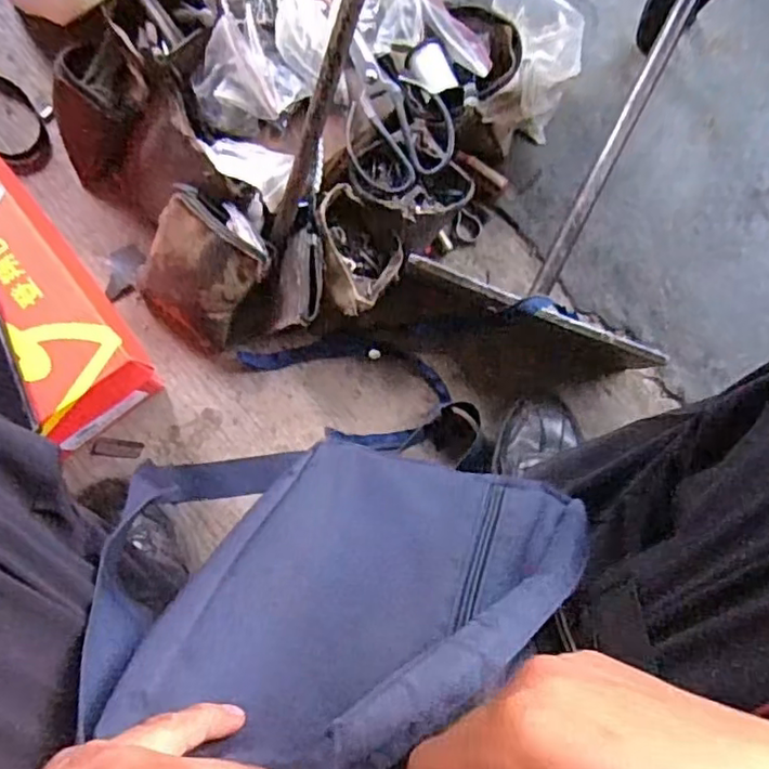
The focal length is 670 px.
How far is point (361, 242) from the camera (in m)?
0.61
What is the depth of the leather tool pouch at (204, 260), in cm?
62.6
